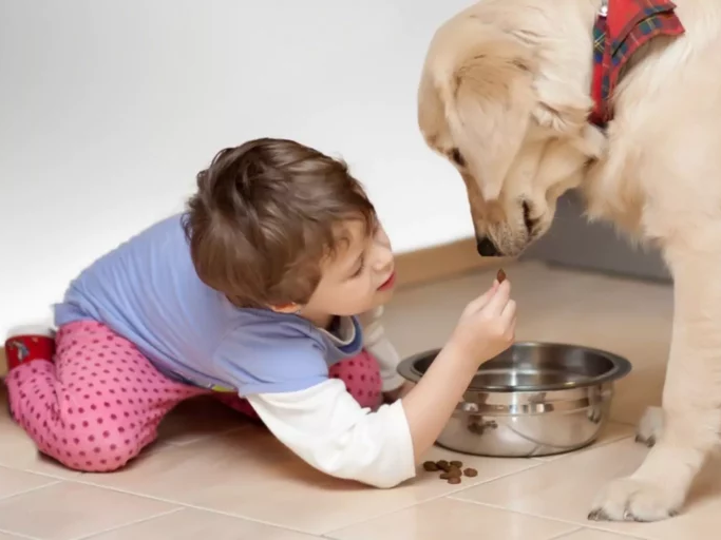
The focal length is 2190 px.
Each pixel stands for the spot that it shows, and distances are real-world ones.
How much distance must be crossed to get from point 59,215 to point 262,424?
0.95 meters

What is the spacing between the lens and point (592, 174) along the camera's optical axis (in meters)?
3.91

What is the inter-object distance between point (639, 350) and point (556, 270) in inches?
70.6

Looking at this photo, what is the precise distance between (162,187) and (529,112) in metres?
2.04

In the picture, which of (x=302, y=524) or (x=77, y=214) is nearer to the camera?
(x=302, y=524)

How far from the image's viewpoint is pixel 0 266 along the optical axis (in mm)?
5109

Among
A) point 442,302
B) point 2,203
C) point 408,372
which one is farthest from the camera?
point 442,302

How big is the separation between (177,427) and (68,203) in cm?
88

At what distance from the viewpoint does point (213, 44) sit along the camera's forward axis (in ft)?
18.7

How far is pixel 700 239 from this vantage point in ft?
11.7

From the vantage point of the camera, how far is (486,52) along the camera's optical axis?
3734 mm

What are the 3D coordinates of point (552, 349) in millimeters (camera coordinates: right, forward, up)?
(401, 4565, -166)

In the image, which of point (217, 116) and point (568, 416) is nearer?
point (568, 416)

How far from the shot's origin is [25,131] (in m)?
5.04

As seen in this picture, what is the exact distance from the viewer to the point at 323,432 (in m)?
3.79

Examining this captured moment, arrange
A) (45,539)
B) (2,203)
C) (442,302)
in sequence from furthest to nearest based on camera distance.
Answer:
(442,302)
(2,203)
(45,539)

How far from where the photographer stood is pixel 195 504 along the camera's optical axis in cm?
379

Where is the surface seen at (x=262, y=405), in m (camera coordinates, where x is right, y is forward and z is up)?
(-0.18, 3.90, -0.24)

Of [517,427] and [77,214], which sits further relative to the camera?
[77,214]

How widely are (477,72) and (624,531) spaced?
2.70 ft

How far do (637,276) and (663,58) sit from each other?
3278mm

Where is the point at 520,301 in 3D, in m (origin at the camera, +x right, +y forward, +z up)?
(0.48, 6.48, -0.09)

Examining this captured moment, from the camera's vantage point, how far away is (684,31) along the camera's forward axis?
364 cm
